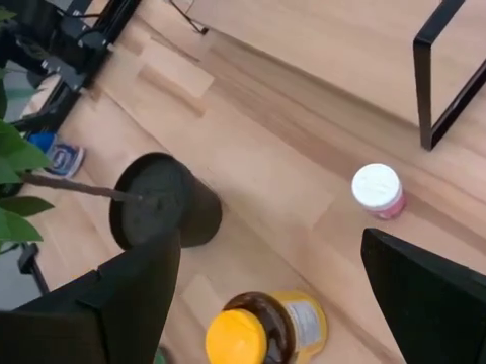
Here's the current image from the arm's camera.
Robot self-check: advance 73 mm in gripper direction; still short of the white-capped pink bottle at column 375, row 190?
yes
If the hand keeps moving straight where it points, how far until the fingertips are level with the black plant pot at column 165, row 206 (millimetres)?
approximately 249 mm
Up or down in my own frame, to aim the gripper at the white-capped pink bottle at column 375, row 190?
down
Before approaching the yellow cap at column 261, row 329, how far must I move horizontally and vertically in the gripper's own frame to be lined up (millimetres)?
right 2 mm, down 132 mm
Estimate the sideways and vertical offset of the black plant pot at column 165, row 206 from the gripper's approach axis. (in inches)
left 4.0 in, down 4.0 in
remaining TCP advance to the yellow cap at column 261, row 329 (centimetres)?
approximately 9.5 cm
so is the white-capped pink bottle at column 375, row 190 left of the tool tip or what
no
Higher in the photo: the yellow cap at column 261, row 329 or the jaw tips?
the jaw tips
